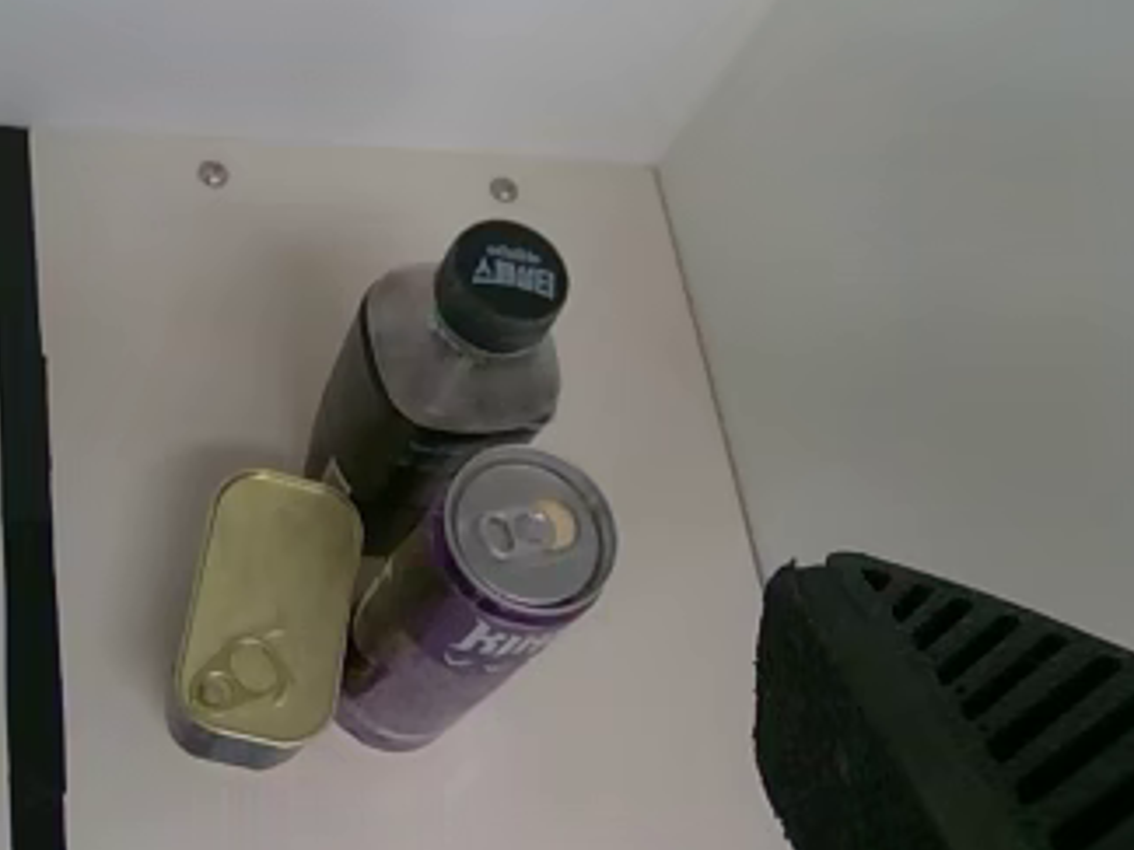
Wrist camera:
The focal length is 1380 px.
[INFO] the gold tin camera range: 0.492 m.
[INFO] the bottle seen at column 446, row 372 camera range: 0.447 m.
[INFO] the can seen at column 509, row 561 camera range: 0.400 m.
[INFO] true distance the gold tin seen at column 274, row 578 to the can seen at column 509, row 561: 0.119 m.
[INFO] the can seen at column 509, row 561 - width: 0.051 m.
